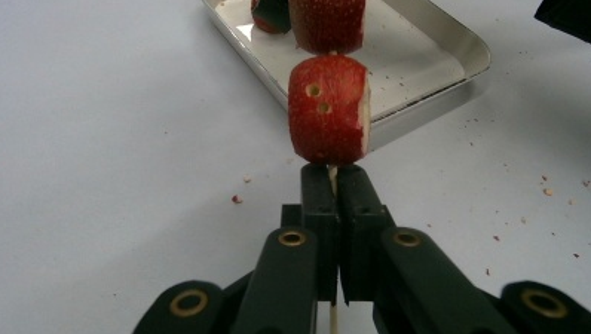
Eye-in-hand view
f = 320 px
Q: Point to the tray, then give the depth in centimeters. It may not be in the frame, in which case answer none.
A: (428, 58), 21.7 centimeters
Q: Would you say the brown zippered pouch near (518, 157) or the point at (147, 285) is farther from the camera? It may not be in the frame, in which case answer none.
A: none
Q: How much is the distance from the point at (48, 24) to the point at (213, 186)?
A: 14.4 centimeters
